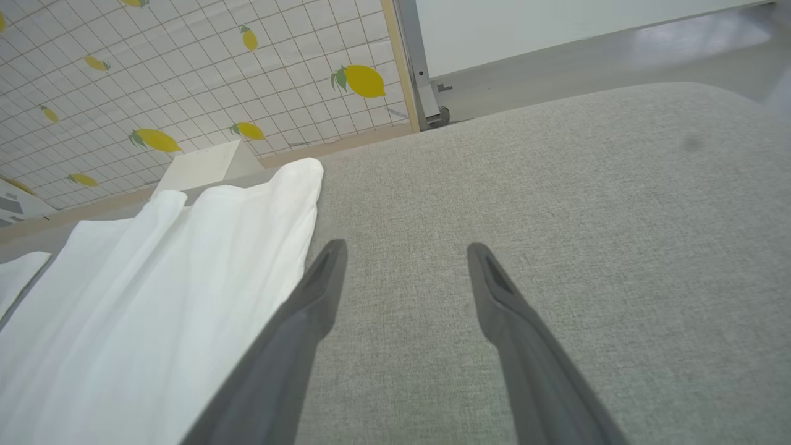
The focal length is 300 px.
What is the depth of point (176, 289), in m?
0.222
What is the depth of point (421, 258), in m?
0.192
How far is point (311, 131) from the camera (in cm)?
77.0
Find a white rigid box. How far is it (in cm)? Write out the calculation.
Location: (204, 167)
Edges: (162, 177), (252, 154)
Span in the image = √((252 - 162)² + (177 - 154)²) = 93 px
True span ≈ 23.7 cm
Distance = focal length × true span / span in the image = 300 × 23.7 / 93 = 76.5 cm
